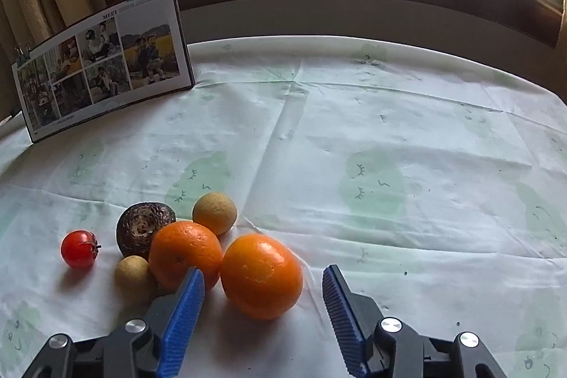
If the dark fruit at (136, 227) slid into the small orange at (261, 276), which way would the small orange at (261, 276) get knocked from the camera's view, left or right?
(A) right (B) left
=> (A) right
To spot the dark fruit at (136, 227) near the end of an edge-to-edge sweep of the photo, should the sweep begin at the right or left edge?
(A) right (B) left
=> (A) right
